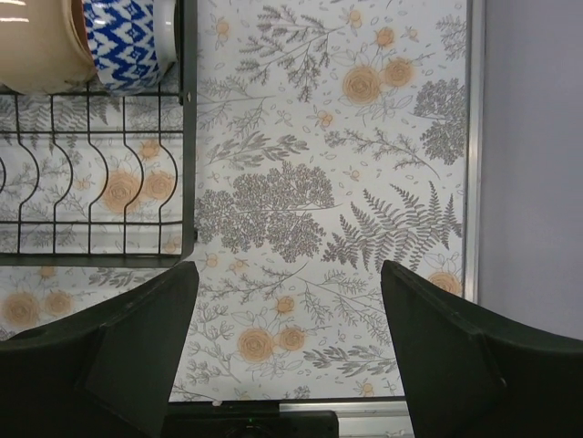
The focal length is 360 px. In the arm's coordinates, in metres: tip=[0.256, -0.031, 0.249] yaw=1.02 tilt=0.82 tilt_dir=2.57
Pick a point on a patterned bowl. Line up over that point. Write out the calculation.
Patterned bowl: pixel (130, 32)
Spot straight below the gripper: (287, 229)
Offset right in the picture ≈ -0.119 m
Offset up in the picture ≈ 0.157 m
Picture right, in the arm's axes = (cos(yaw), sin(yaw)) = (cos(1.02), sin(1.02)) = (0.523, 0.852)
Picture up, in the arm's axes = (-sin(yaw), cos(yaw)) = (-0.852, 0.523)
Move = offset right × picture right + offset up × picture up = -0.119 × (0.523, 0.852) + 0.157 × (-0.852, 0.523) = (-0.196, -0.019) m
New position = tip + move = (0.256, -0.031) + (-0.196, -0.019) = (0.060, -0.050) m
Distance to move = √((-0.196)² + (-0.019)²) = 0.197 m
Lined up to begin with (within 0.02 m)? 0.197 ≥ 0.02, so no
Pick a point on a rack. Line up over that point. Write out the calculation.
Rack: pixel (97, 164)
Spot straight below the gripper: (287, 229)
Offset right in the picture ≈ -0.201 m
Offset up in the picture ≈ 0.070 m
Picture right, in the arm's axes = (cos(yaw), sin(yaw)) = (cos(1.02), sin(1.02)) = (0.523, 0.852)
Picture up, in the arm's axes = (-sin(yaw), cos(yaw)) = (-0.852, 0.523)
Move = offset right × picture right + offset up × picture up = -0.201 × (0.523, 0.852) + 0.070 × (-0.852, 0.523) = (-0.165, -0.135) m
New position = tip + move = (0.256, -0.031) + (-0.165, -0.135) = (0.091, -0.166) m
Distance to move = √((-0.165)² + (-0.135)²) = 0.213 m
Lined up to begin with (within 0.02 m)? 0.213 ≥ 0.02, so no
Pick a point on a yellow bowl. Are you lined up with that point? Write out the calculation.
Yellow bowl: pixel (46, 55)
Spot straight below the gripper: (287, 229)
Offset right in the picture ≈ -0.189 m
Offset up in the picture ≈ 0.143 m
Picture right, in the arm's axes = (cos(yaw), sin(yaw)) = (cos(1.02), sin(1.02)) = (0.523, 0.852)
Picture up, in the arm's axes = (-sin(yaw), cos(yaw)) = (-0.852, 0.523)
Move = offset right × picture right + offset up × picture up = -0.189 × (0.523, 0.852) + 0.143 × (-0.852, 0.523) = (-0.221, -0.086) m
New position = tip + move = (0.256, -0.031) + (-0.221, -0.086) = (0.035, -0.117) m
Distance to move = √((-0.221)² + (-0.086)²) = 0.237 m
Lined up (within 0.02 m)? 0.237 ≥ 0.02, so no
